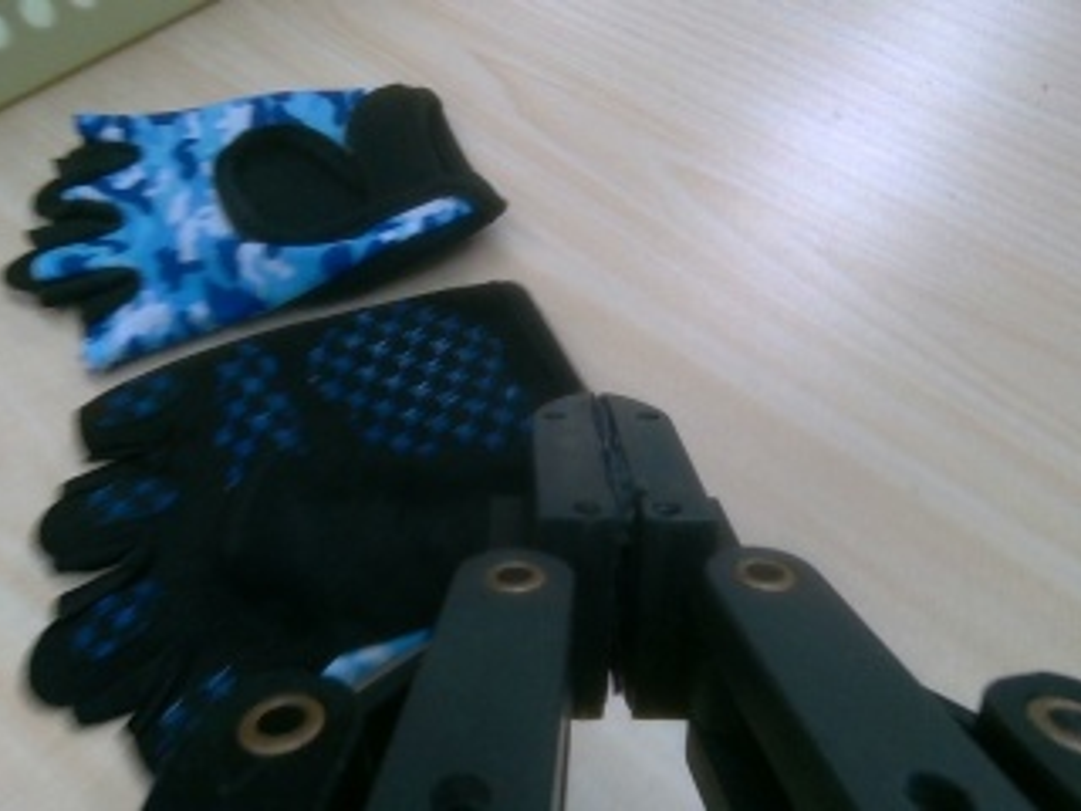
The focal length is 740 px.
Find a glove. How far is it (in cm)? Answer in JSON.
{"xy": [231, 207], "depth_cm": 19.6}
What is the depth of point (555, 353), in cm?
18.2
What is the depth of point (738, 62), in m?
0.276
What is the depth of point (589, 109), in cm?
25.2
